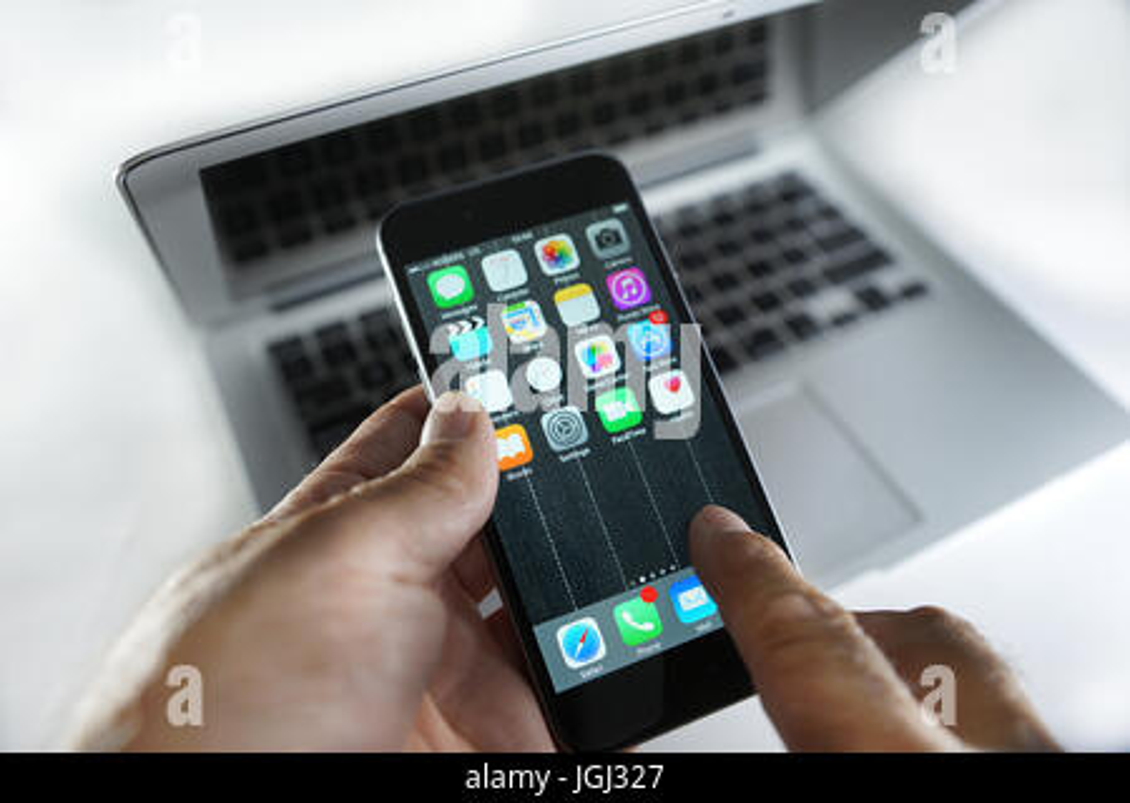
What depth does the camera see the black smartphone at pixel (583, 435) at? (Unit: metres) Reply in plain English. Along the camera's viewing axis, the black smartphone at pixel (583, 435) is 0.276 metres out.
what length is the black smartphone at pixel (583, 435)
(Unit: metres) Reply in plain English. Judging from the image, the black smartphone at pixel (583, 435) is about 0.130 metres long.
